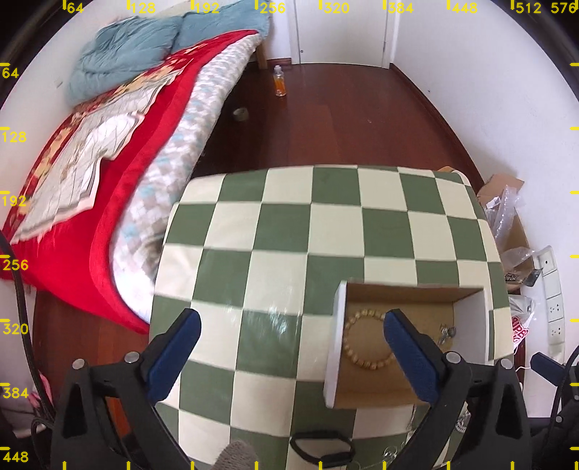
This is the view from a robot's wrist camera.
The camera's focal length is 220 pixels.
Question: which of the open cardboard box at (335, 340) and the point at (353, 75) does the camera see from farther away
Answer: The point at (353, 75)

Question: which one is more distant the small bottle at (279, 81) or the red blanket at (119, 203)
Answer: The small bottle

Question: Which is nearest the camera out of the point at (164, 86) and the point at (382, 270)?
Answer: The point at (382, 270)

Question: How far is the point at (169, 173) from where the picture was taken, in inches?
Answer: About 15.2 inches

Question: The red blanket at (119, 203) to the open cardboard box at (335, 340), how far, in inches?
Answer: About 15.6 inches

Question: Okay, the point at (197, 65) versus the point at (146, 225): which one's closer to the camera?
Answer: The point at (146, 225)

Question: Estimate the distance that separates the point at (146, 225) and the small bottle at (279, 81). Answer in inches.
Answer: About 51.6 inches

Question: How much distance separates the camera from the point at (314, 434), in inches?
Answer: About 7.1 inches

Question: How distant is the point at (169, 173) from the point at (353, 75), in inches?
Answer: About 69.1 inches

